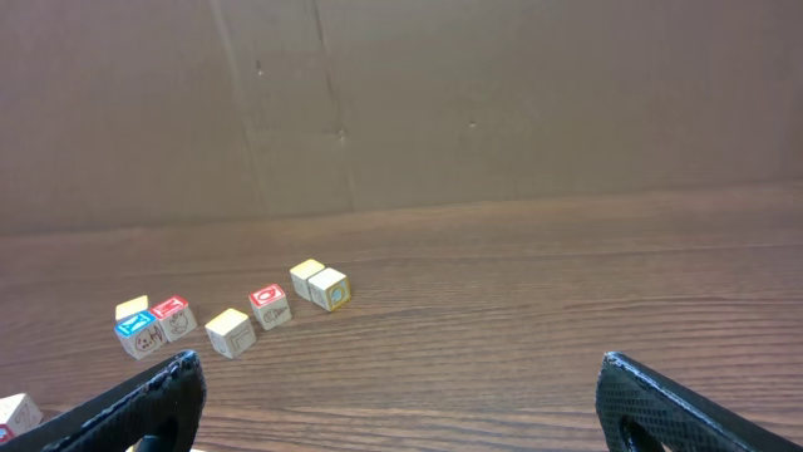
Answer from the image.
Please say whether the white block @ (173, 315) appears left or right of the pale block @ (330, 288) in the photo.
left
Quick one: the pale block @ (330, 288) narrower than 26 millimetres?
no
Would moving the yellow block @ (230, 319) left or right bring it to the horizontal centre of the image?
right
